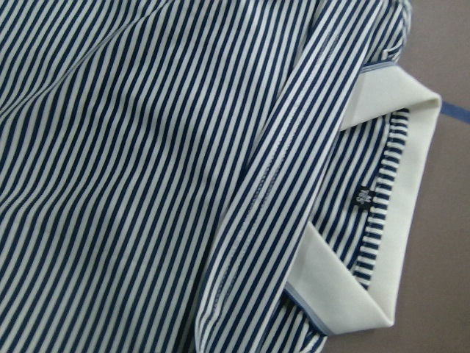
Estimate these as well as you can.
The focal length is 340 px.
Please work out how wide the small dark tag is. I need it in m.

around 0.013 m

